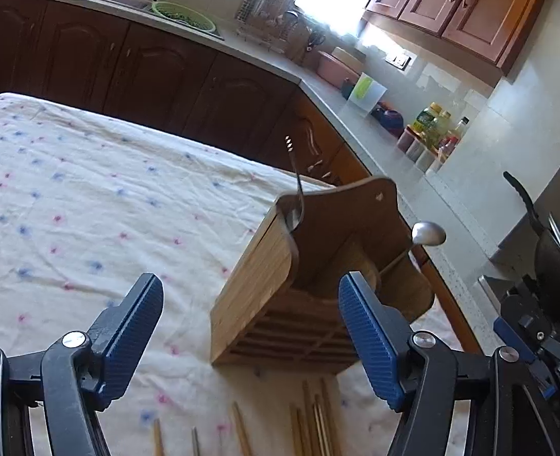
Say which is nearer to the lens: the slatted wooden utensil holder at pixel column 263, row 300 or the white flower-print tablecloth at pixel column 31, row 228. slatted wooden utensil holder
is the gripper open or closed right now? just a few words open, fingers apart
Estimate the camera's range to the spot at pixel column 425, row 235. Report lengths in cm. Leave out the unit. 27.7
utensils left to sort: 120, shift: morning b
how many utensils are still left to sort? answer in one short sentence there are 120 utensils left to sort.
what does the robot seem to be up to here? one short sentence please it looks like it's sorting utensils into a wooden holder on the table.
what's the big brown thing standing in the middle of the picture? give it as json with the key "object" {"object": "wooden utensil holder"}
